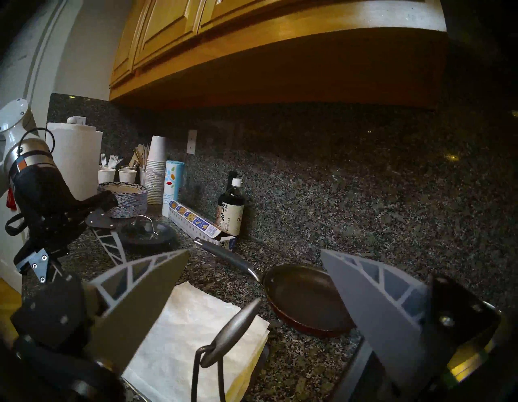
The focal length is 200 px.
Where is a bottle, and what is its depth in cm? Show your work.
Position in the image: (232, 205)
Edge pixels: (222, 204), (244, 208)
Span in pixels = √((244 − 222)² + (208 − 204)²) = 22 px
Physical span ≈ 6.7 cm
Depth = focal length × physical span ÷ span in pixels = 200 × 6.7 ÷ 22 = 60.9 cm
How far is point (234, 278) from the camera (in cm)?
45.5
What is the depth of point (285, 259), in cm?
58.9
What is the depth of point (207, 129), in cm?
82.5
